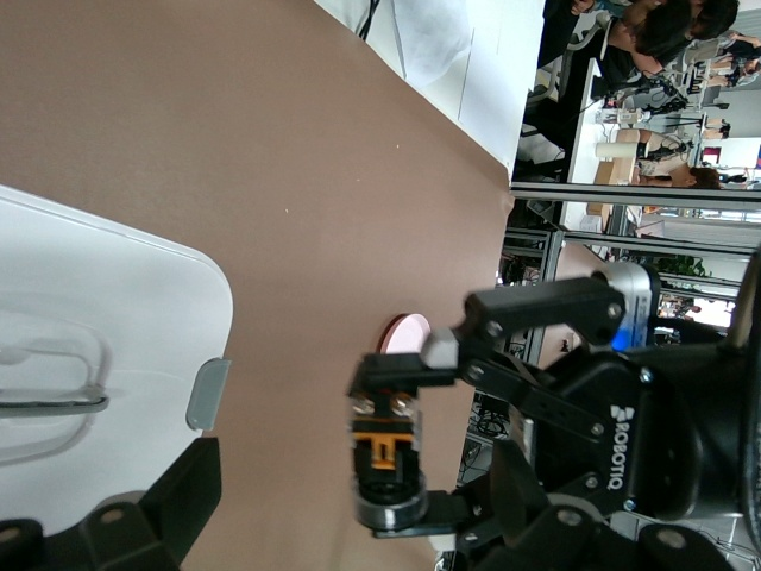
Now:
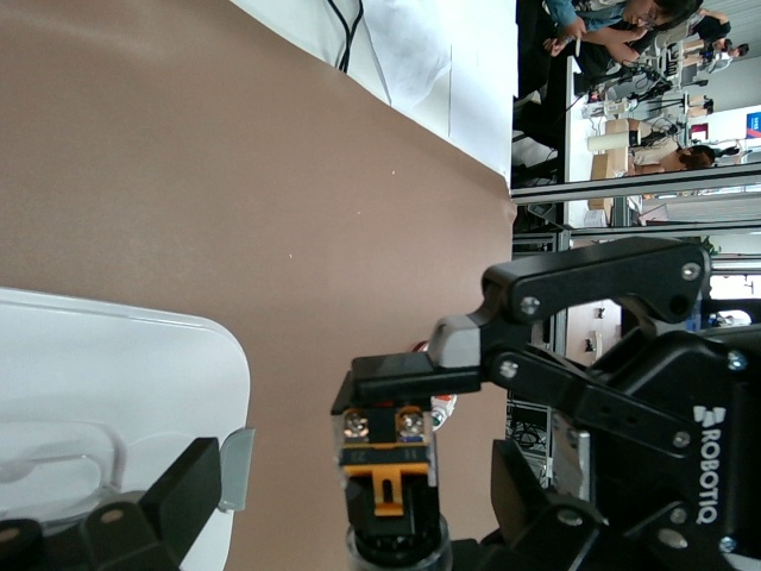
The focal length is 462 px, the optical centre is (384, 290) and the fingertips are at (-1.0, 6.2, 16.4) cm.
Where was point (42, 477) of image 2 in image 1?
[35, 366]
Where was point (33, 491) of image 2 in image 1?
[26, 378]
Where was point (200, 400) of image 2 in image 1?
[184, 324]
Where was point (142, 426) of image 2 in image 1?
[129, 337]
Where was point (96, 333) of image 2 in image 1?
[98, 246]
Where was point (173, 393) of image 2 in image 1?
[160, 313]
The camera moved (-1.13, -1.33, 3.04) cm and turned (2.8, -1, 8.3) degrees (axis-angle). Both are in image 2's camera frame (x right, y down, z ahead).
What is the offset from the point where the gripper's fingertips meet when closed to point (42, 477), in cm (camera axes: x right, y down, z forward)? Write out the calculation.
Same point in image 1: (35, 366)
Lens distortion: small
Corrected for the turn = (35, 366) rotated by (-2.8, 1, -8.3) degrees = (60, 437)
Shift in y = 437 - 477 = -40 px
Pixels from centre = 437 - 290 = 147 px
Depth = (focal length * move down - pixels from centre * move ahead) / shift = (462 * (-1.33) - 147 * 3.04) / (-40) = (-614.46 - 446.88) / (-40) = -1061.34 / (-40) = 26.5 cm
Right of the camera ≈ -19.8 cm
Down from the camera ≈ 10.8 cm
From the fingertips = (right, down, depth) - fingertips = (-19.8, 10.8, 26.5) - (-1.0, 6.2, 16.4) = (-18.8, 4.6, 10.1) cm
Between the fingers? no
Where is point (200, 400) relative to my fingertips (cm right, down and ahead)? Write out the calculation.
Same point in image 1: (184, 324)
Lens distortion: small
Corrected for the turn = (184, 324) rotated by (-2.8, 1, -8.3) degrees = (201, 374)
Shift in y = 374 - 400 = -26 px
Pixels from centre = 374 - 290 = 84 px
Depth = (focal length * move down - pixels from centre * move ahead) / shift = (462 * (-1.33) - 84 * 3.04) / (-26) = (-614.46 - 255.36) / (-26) = -869.82 / (-26) = 33.5 cm
Right of the camera = (x - centre x) * depth / focal length = (200 - 384) * 33.5 / 462 = -13.3 cm
Down from the camera = (y - centre y) * depth / focal length = (400 - 290) * 33.5 / 462 = 8.0 cm
From the fingertips = (right, down, depth) - fingertips = (-13.3, 8.0, 33.5) - (-1.0, 6.2, 16.4) = (-12.3, 1.8, 17.1) cm
Between the fingers? no
